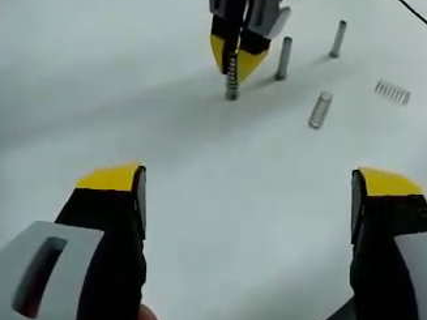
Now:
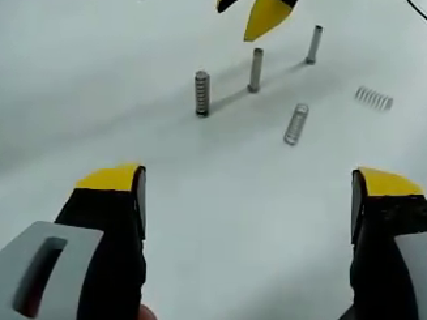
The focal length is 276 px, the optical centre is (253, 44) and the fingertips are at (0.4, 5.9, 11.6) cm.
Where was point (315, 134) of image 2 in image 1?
[338, 121]
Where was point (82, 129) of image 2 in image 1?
[103, 112]
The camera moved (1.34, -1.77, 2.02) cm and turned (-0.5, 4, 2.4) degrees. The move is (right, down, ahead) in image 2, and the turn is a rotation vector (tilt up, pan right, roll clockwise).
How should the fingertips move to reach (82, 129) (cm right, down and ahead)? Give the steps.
In image 1: (103, 112)
Lens distortion: too large to triangulate
Depth ≈ 25.4 cm
Right of the camera ≈ -19.0 cm
Down from the camera ≈ 9.5 cm
From the fingertips = (right, down, depth) - fingertips = (-19.0, 9.5, 25.4) - (0.4, 5.9, 11.6) = (-19.4, 3.6, 13.8) cm
Between the fingers? no
